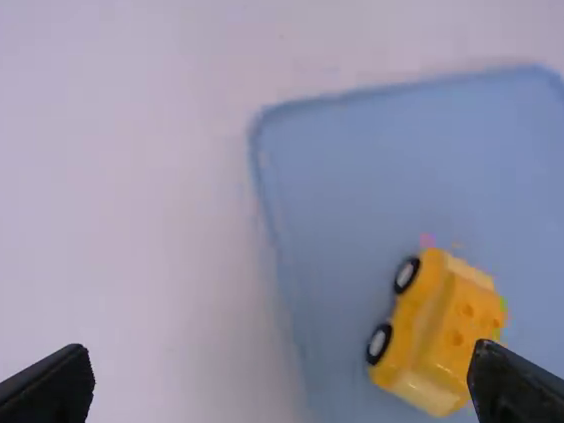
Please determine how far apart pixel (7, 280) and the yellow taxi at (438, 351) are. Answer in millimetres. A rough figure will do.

260mm.

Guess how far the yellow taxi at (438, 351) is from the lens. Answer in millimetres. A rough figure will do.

202mm.

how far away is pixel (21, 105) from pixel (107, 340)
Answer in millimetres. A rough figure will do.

173mm.

